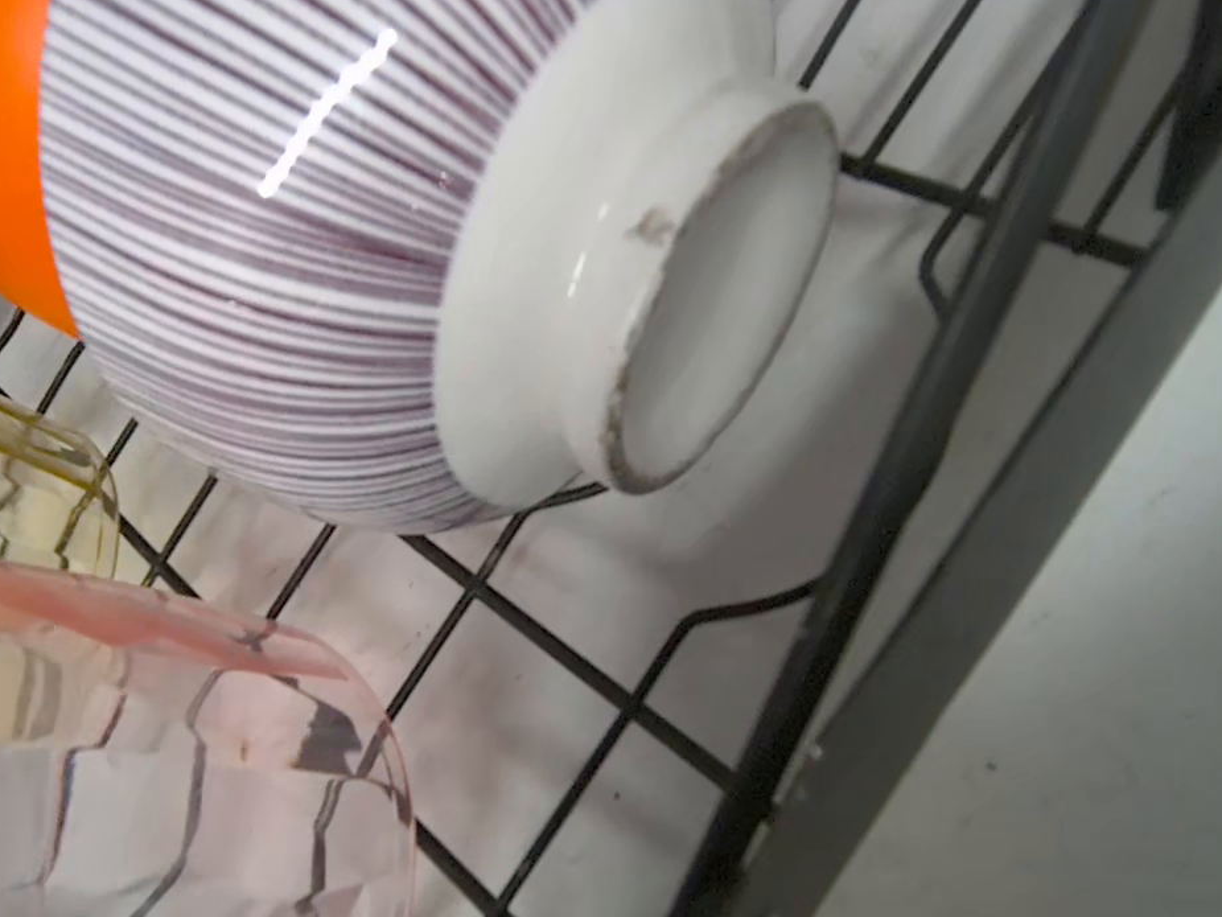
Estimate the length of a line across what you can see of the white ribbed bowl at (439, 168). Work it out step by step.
Actual size ≈ 8.2 cm
Edges: (40, 151), (834, 151)
Size in the image = 834 - 40 = 794 px
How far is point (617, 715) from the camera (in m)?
0.147
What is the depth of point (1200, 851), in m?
0.112
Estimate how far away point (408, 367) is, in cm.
9.1
